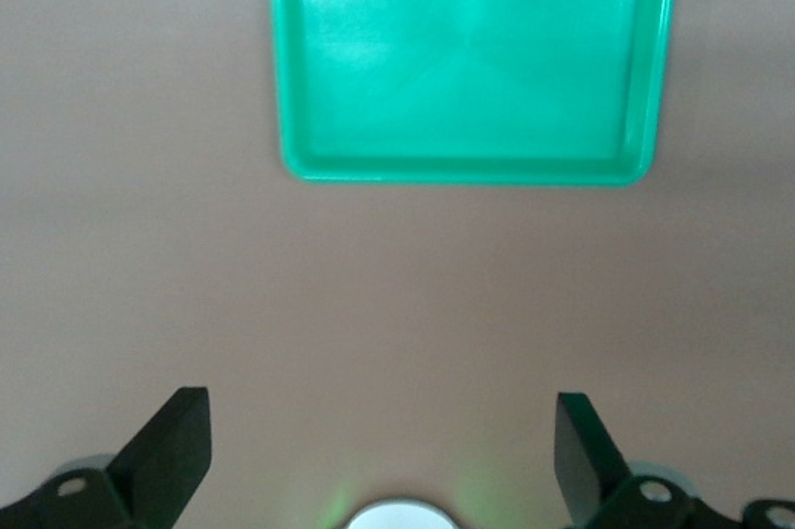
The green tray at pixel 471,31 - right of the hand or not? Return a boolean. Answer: True
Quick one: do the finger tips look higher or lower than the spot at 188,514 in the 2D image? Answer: Higher.
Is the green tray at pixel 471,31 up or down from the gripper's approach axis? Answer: Up.
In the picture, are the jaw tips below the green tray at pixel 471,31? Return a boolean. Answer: True.
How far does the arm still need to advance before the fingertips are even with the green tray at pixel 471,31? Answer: 37.7 centimeters forward.
